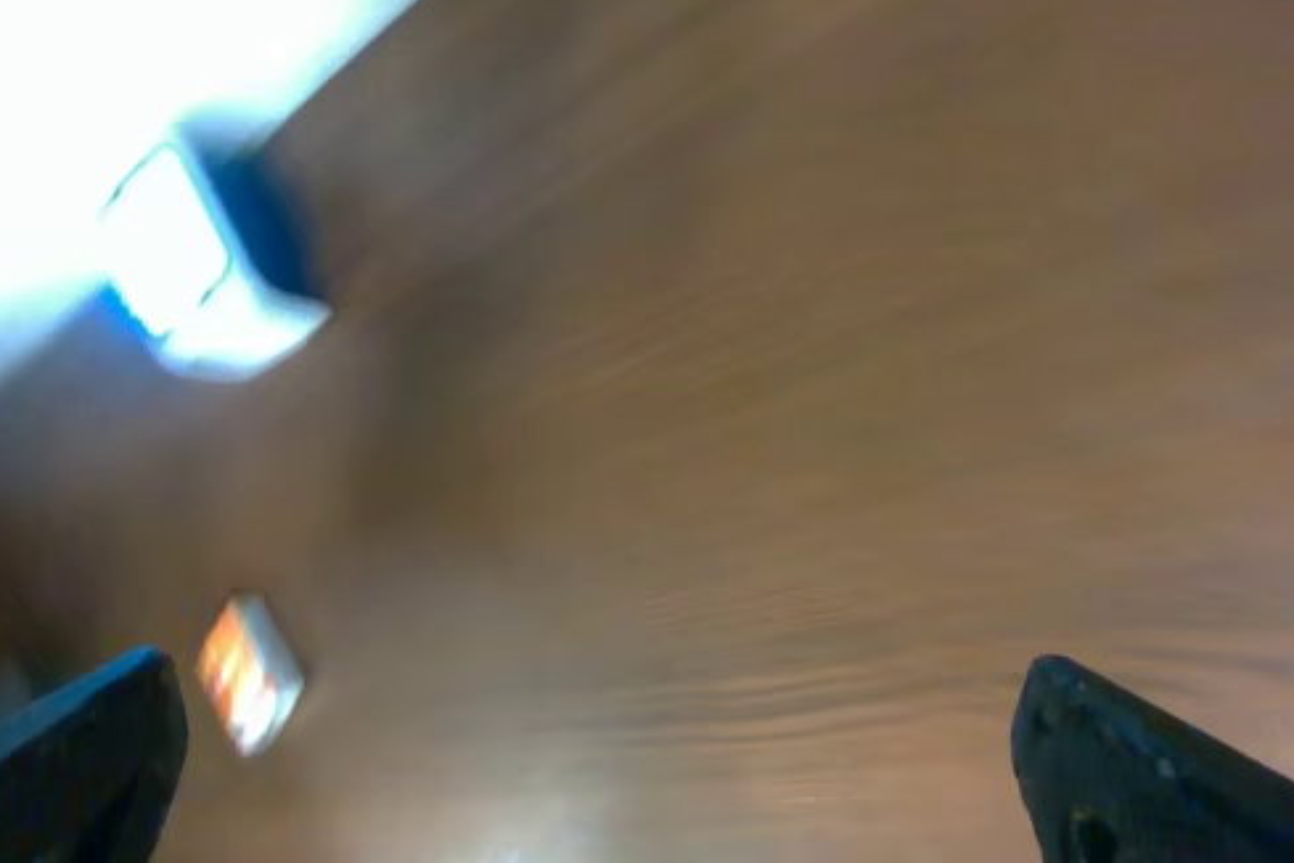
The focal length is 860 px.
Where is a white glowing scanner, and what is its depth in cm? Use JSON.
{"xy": [218, 292], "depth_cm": 49.3}
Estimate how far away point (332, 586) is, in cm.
54.3
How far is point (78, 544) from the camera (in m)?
0.744
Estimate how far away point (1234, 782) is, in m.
0.065
